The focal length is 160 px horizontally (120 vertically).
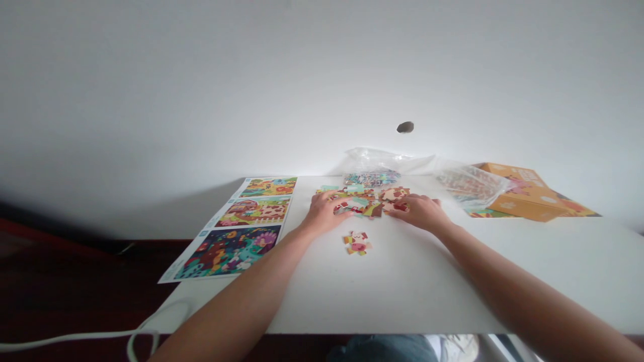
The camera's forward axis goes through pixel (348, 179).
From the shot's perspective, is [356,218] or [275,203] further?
[275,203]

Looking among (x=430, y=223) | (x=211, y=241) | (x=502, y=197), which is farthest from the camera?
(x=502, y=197)

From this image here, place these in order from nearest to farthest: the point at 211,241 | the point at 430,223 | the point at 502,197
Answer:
1. the point at 430,223
2. the point at 211,241
3. the point at 502,197

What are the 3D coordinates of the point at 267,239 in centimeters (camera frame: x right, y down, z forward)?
(-17.1, 16.8, 32.9)

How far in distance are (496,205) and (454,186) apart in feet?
0.358

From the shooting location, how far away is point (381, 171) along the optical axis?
515mm

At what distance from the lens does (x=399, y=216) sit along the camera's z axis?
35.4cm

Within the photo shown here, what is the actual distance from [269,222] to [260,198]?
4.46 inches

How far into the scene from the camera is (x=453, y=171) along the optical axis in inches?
16.37

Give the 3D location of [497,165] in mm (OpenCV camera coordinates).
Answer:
(456, -54, 479)

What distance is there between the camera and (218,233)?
1.118 feet

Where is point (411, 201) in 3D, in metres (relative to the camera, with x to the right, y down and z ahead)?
(0.136, 0.067, 0.340)

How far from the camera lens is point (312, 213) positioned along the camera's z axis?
33.3cm

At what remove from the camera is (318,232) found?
0.306m

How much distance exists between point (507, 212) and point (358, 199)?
1.176 ft

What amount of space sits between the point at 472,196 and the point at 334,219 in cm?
34.1

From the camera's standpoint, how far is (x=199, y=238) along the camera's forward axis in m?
0.333

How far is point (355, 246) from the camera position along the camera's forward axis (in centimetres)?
31.1

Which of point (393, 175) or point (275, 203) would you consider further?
point (393, 175)

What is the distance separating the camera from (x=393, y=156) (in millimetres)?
481

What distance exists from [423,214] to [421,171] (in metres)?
0.250

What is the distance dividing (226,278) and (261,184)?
32.2 cm

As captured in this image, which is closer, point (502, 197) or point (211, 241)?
point (211, 241)
